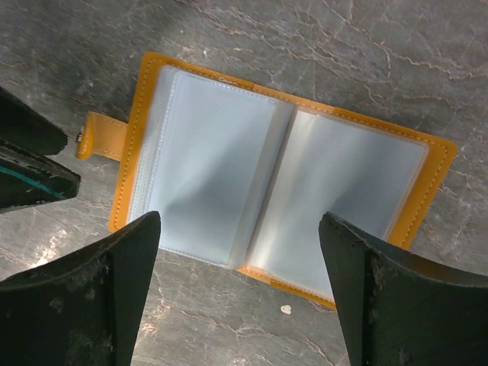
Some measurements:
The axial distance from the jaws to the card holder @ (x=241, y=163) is 22 millimeters.
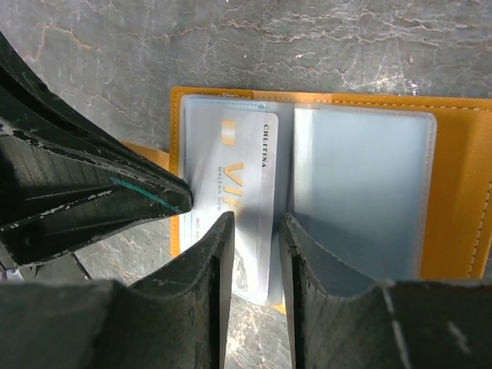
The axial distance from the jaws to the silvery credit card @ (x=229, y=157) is 26 millimeters.
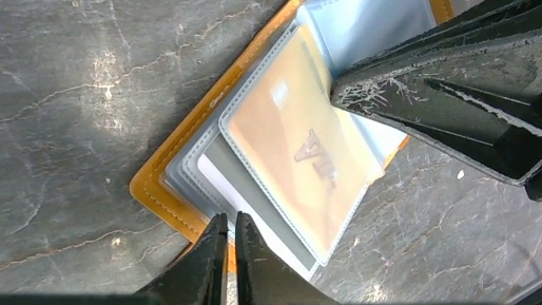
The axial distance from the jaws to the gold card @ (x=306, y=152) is 33 millimeters.
